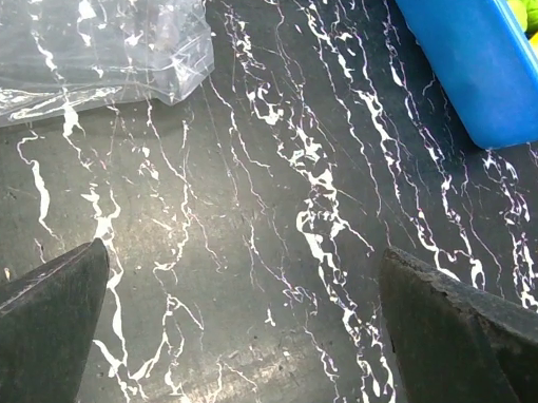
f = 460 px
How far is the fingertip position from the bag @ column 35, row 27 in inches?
approx. 13.6 inches

